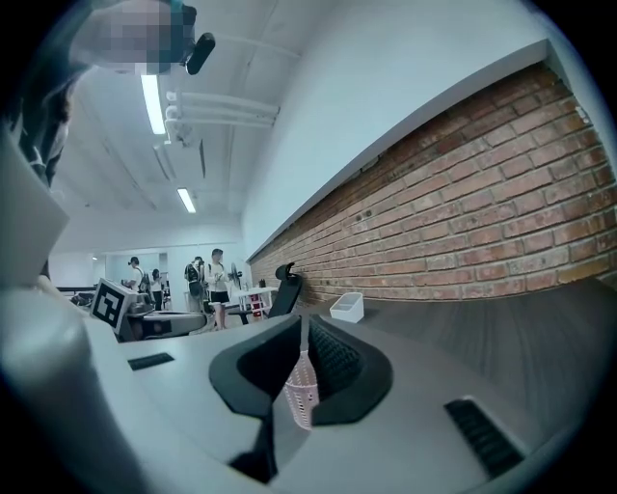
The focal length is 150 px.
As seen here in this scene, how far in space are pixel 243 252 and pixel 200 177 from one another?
2.77m

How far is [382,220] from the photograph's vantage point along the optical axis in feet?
2.18

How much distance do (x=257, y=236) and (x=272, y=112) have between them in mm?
1887

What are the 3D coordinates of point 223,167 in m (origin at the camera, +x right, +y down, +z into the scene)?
(-1.829, -1.643, 2.633)

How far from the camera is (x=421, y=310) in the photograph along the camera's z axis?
42.9 cm

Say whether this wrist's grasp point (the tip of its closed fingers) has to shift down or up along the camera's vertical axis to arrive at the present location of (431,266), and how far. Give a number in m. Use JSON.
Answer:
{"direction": "down", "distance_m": 0.037}

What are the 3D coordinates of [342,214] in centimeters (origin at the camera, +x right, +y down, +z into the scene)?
(21.5, -18.7, 89.4)

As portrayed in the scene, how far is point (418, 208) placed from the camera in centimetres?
50.6

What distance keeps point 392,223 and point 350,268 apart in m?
0.38

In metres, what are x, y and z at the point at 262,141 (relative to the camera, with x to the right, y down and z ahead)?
(-0.747, -1.671, 2.013)

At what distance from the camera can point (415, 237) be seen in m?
0.53

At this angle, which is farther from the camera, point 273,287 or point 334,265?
point 273,287

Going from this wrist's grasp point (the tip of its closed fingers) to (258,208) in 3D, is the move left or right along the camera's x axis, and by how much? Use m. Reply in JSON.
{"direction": "left", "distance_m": 0.808}

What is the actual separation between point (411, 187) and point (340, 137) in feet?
1.44

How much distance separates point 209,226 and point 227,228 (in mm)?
571

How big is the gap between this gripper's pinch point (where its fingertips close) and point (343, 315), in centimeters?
44.7

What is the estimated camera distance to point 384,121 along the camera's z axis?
0.44 metres

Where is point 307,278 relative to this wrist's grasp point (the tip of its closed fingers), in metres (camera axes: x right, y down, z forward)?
(-0.009, 0.268, 1.231)

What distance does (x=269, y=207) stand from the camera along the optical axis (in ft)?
5.74

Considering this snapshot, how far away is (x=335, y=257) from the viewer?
0.98 meters

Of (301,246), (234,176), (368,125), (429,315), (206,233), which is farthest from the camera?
(206,233)

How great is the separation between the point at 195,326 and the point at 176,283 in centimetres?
497.7

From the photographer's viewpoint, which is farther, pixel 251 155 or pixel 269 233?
pixel 251 155

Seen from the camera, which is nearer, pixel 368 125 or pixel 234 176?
pixel 368 125

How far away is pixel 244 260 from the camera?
438.7 cm

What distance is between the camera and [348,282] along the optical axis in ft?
2.91

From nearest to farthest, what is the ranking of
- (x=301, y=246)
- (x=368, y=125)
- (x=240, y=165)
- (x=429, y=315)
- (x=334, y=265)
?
1. (x=429, y=315)
2. (x=368, y=125)
3. (x=334, y=265)
4. (x=301, y=246)
5. (x=240, y=165)
